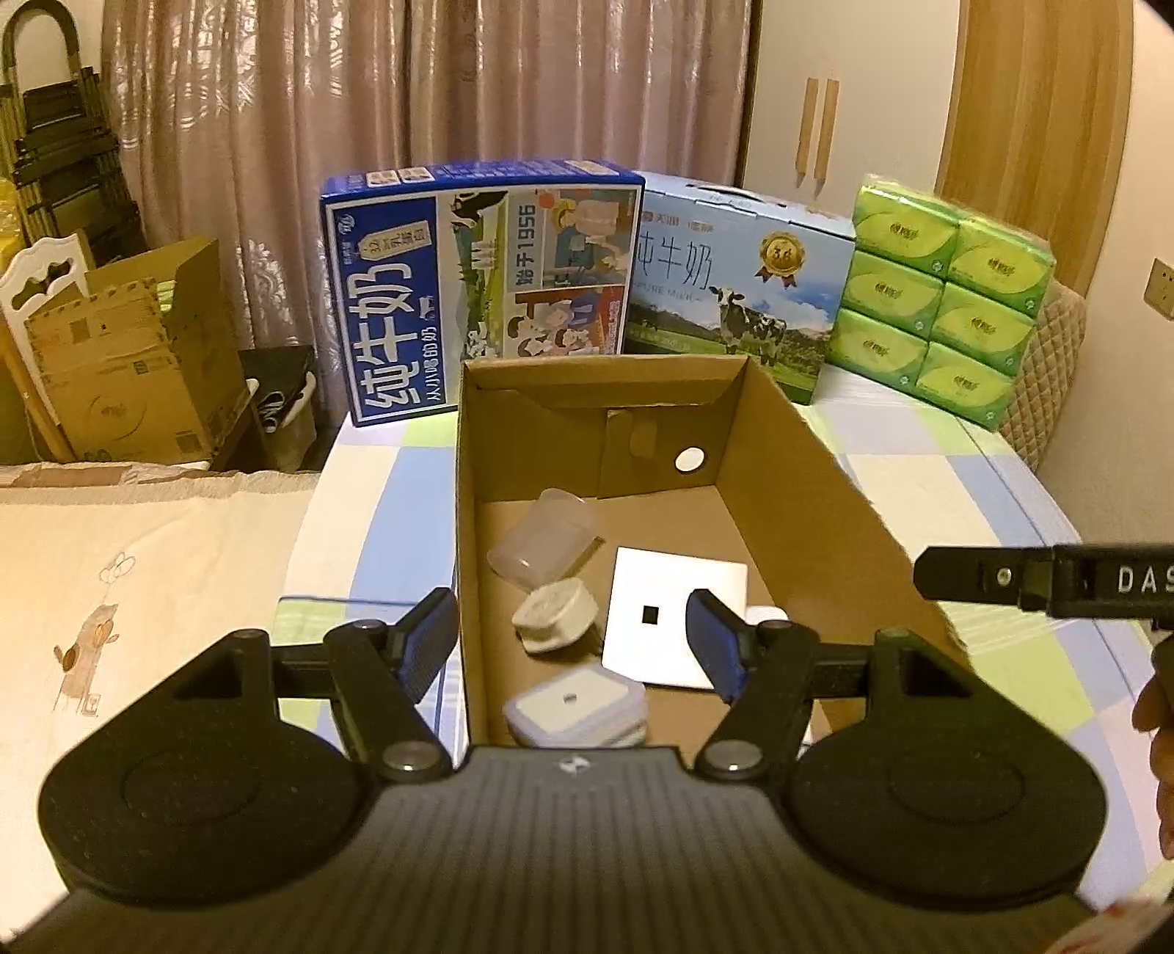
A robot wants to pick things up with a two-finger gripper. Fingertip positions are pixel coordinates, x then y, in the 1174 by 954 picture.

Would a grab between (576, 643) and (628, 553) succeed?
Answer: No

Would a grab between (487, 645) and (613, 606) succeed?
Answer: No

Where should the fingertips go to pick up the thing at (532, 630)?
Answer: [[497, 594], [612, 663]]

